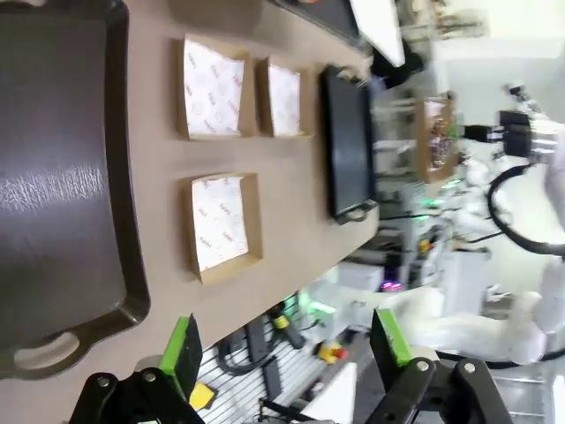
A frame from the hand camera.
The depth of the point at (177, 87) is 38.7 centimetres.
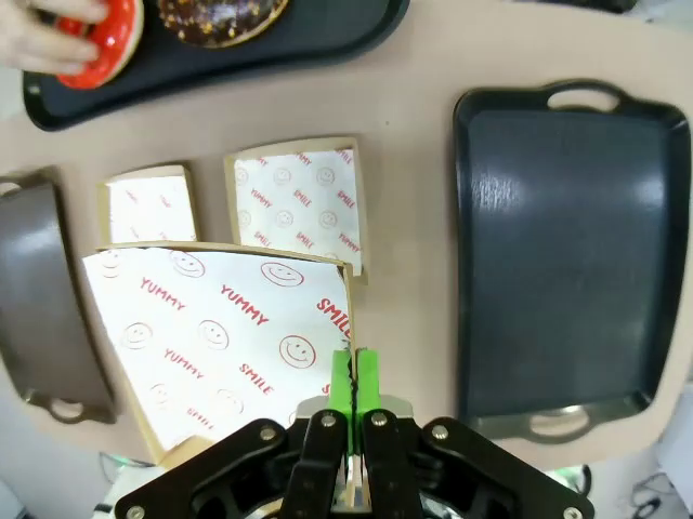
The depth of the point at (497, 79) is 33.8 centimetres.
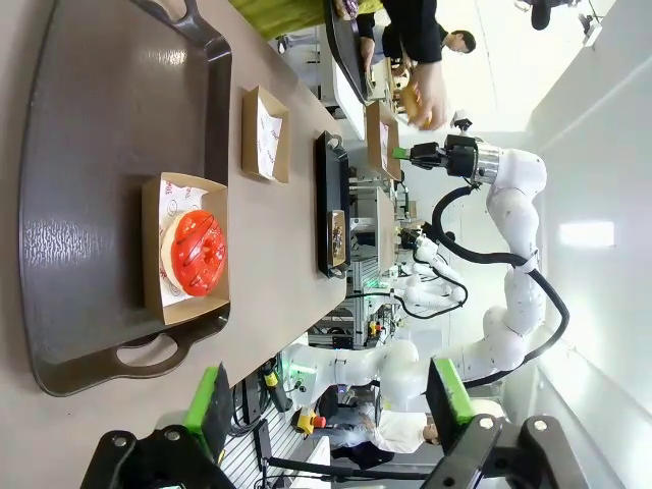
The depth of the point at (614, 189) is 225.0 centimetres.
